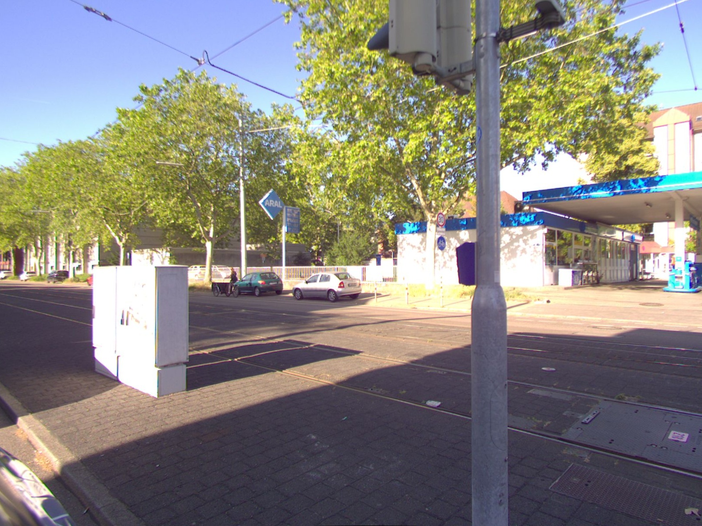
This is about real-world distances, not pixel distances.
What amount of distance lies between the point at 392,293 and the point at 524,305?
8.49 m

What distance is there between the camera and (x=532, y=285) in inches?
891

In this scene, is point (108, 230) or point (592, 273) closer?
point (592, 273)

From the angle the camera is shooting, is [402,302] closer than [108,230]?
Yes

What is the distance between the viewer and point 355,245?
115ft

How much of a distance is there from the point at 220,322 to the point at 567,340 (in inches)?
326

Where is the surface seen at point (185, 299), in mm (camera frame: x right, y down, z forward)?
(-1843, 401, 4993)

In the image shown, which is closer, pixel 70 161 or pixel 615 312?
pixel 615 312

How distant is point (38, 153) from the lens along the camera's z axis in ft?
171

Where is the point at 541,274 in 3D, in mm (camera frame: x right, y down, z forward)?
(9904, 565, 22302)

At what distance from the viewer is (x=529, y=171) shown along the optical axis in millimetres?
19788

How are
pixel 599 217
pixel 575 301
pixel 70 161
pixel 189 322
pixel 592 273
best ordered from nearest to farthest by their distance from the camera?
1. pixel 189 322
2. pixel 575 301
3. pixel 592 273
4. pixel 599 217
5. pixel 70 161

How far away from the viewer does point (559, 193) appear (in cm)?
2151

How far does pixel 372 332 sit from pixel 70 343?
19.1 feet

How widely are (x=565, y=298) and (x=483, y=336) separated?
11.5 m

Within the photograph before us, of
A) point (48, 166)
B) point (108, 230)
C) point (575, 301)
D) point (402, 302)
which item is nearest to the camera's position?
point (575, 301)

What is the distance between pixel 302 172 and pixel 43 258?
7965cm

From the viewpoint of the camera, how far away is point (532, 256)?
22.7 metres

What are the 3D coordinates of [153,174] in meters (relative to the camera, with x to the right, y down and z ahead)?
(-12.71, -5.56, 28.96)

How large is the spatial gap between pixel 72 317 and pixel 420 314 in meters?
10.8

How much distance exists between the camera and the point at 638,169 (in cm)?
5415

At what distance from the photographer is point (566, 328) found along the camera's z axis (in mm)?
10029

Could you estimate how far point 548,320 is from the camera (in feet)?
42.3
